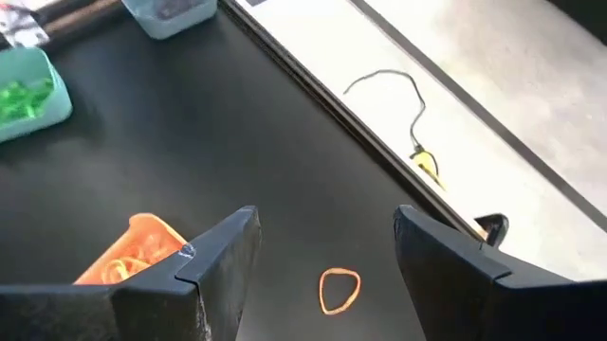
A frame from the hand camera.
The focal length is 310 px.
Q1. how to center the jaws on the orange basket at [150, 241]? left or right, up or down, how much
Reply in plain English.
A1. Needs 21.9 cm to the left and 18.1 cm down to point at the orange basket at [150, 241].

Q2. What's the forward offset of the orange basket at [150, 241] from the fingertips along the tool axis? Tell me briefly.
A2. The orange basket at [150, 241] is 26.0 cm ahead.

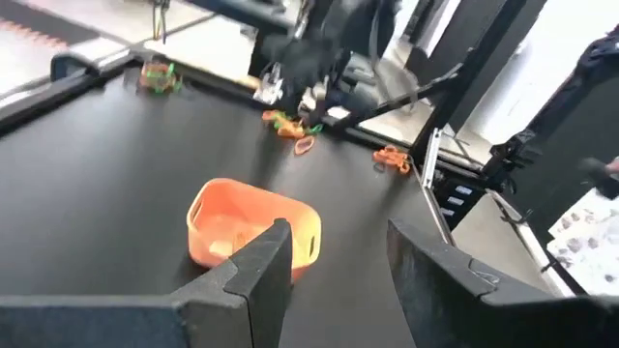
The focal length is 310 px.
Q3. What's the forward offset of the orange basket at [235, 209] from the fingertips along the tool axis? Tell me briefly.
A3. The orange basket at [235, 209] is 29.1 cm ahead.

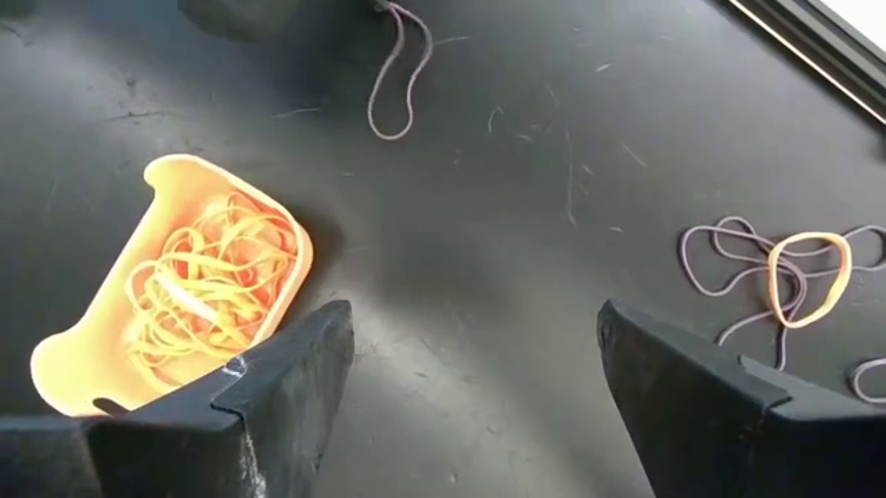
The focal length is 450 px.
Q4. What's the forward offset of the shallow orange plastic basket at [85, 372] from the fingertips along the tool axis? Tell me briefly.
A4. The shallow orange plastic basket at [85, 372] is 12.3 cm ahead.

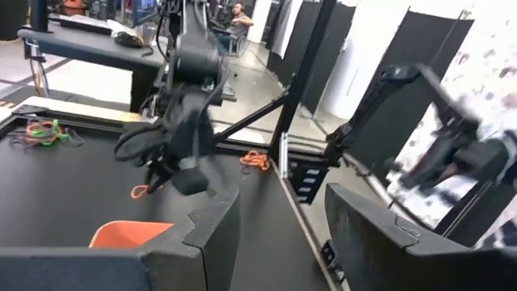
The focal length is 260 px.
Q5. What's the forward offset of the orange basket at [123, 234] from the fingertips along the tool axis? Tell me briefly.
A5. The orange basket at [123, 234] is 26.3 cm ahead.

